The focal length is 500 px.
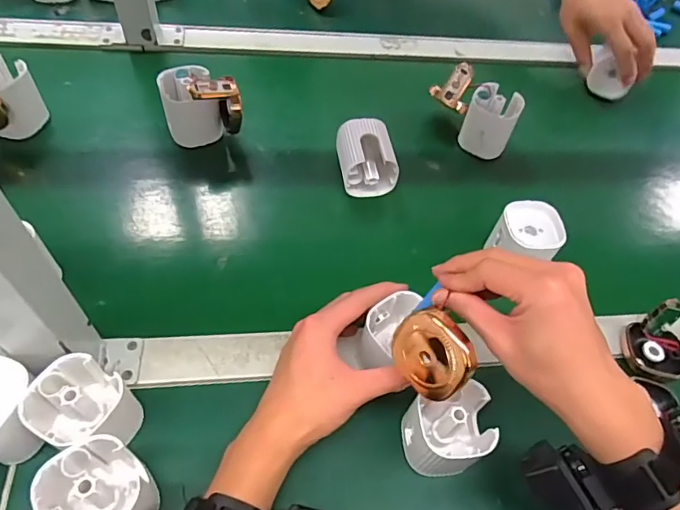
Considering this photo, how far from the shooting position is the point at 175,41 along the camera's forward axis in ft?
2.15

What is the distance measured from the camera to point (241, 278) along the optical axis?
48.2 cm

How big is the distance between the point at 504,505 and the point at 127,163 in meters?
0.48

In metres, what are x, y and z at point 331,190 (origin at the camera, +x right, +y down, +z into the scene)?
(-0.008, -0.069, 0.542)

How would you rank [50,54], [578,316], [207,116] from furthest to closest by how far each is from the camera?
[50,54]
[207,116]
[578,316]

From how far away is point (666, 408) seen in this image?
1.390 ft

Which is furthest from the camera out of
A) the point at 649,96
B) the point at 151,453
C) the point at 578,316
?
the point at 649,96

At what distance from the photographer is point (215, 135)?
0.56 m

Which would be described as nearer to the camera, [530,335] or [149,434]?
[530,335]

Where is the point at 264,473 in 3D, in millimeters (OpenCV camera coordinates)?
(-48, 140, 326)

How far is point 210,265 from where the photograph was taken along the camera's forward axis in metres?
0.48

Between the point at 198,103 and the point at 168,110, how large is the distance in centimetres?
3.2

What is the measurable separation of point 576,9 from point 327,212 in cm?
44.8

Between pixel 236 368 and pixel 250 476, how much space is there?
4.25 inches

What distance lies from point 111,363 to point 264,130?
0.30 metres

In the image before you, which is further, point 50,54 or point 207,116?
point 50,54

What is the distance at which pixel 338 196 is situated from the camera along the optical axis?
538 millimetres

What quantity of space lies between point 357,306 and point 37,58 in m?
0.50

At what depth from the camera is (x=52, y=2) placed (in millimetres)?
674

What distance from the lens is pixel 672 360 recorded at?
44.4 cm

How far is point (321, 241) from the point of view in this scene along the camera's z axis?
20.14 inches

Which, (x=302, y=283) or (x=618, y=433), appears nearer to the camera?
(x=618, y=433)

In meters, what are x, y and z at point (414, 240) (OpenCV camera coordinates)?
(0.077, -0.015, 0.517)
